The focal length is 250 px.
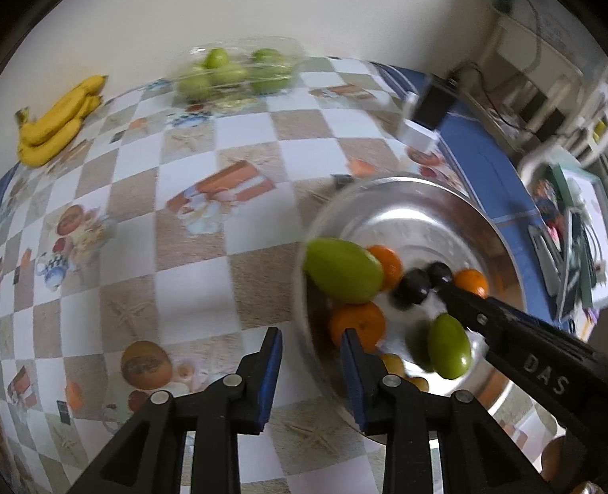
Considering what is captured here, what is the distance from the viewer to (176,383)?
0.480ft

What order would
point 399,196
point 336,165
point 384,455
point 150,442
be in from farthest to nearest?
point 336,165 → point 399,196 → point 384,455 → point 150,442

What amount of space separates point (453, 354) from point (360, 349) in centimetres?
10.6

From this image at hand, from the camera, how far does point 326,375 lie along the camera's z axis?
0.14 metres

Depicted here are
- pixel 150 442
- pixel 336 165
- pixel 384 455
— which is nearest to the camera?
pixel 150 442

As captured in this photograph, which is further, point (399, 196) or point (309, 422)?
point (399, 196)

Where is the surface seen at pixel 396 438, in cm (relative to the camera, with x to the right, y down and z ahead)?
(2.4, 4.9, 4.6)

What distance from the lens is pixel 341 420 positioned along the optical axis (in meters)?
0.15

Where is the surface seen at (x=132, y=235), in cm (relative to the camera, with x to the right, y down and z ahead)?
(-16.1, -1.5, 19.0)

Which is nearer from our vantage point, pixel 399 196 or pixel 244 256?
pixel 244 256

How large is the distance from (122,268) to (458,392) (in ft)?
0.82

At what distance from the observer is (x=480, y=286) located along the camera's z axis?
0.17 meters

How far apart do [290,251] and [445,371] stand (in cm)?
15.8

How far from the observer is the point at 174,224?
0.651 ft

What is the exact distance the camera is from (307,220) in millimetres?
213

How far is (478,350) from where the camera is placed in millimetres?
177

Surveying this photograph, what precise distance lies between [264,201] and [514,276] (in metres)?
0.26

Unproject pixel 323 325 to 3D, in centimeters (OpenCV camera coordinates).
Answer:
(1.4, 5.5, 16.7)

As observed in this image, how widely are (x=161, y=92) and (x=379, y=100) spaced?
348 mm

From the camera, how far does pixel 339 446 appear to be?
0.452 ft

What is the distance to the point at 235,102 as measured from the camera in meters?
0.28

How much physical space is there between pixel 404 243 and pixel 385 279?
61 mm

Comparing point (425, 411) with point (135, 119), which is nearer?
point (425, 411)
